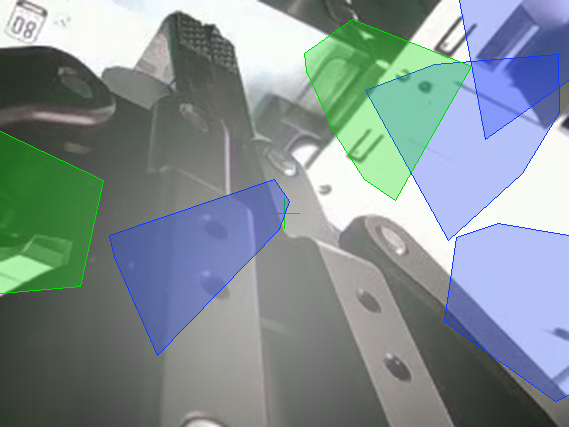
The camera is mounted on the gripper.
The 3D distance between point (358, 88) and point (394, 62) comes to 18mm.
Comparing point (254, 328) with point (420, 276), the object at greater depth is point (420, 276).
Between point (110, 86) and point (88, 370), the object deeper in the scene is point (110, 86).
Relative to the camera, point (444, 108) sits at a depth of 428mm.
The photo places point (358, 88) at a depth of 219mm.
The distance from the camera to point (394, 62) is 203mm.
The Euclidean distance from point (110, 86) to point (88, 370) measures 61mm.
